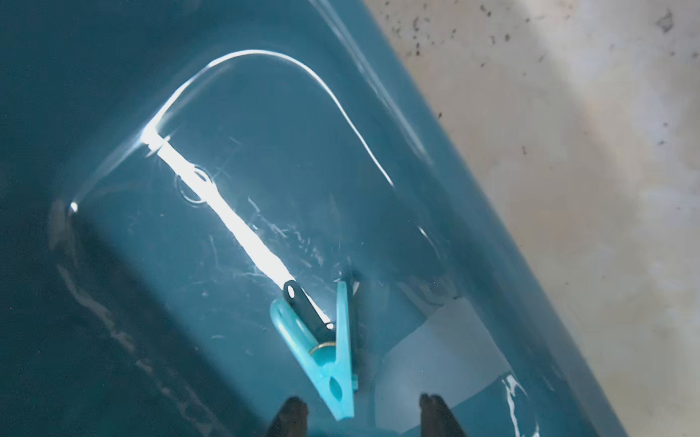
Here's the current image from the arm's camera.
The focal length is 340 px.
- how far away is pixel (633, 230) from the camera in this shot
- I'd say 0.126 m.
- how far away is pixel (653, 115) from the camera in this shot
- I'd say 0.114 m.
- how far away is pixel (497, 80) from the camera in this shot
- I'd say 0.117 m.
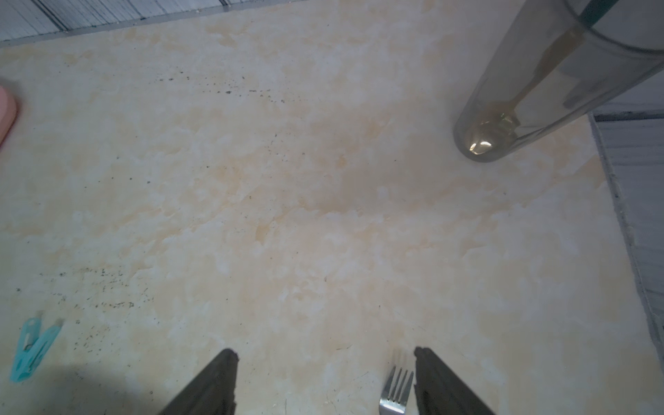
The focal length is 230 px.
- how far away is pixel (150, 386) from the camera in this shot
- I'd say 0.230 m.
- how far away is pixel (92, 233) from the camera in this shot
- I'd say 0.263 m.
- how far away is pixel (531, 394) from the camera in this shot
- I'd say 0.206 m.
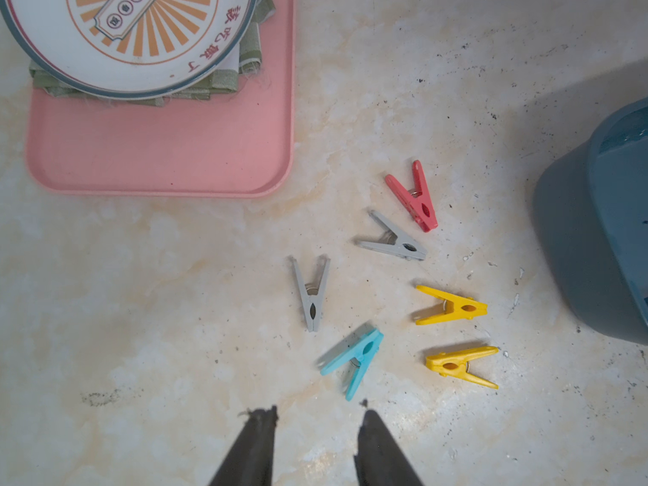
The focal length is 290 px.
- how far away is pixel (508, 432) from the camera in this shot
- I'd say 0.231 m.
- how far away is pixel (431, 363) from the camera in this shot
- I'd say 0.225 m.
- how far away is pixel (191, 228) from the camera in this shot
- I'd say 0.233 m.
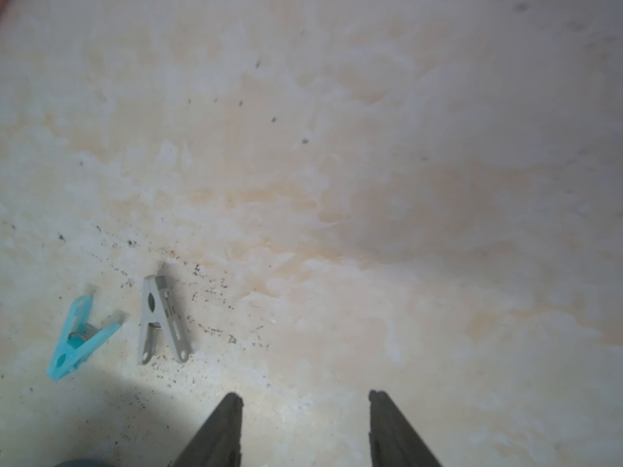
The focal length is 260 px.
- how far away is pixel (64, 282) from the camera in this shot
- I'd say 0.183 m.
- how far away is pixel (411, 40) from the camera in this shot
- I'd say 0.160 m.
- how far away is pixel (60, 21) from the camera in this shot
- I'd say 0.180 m.
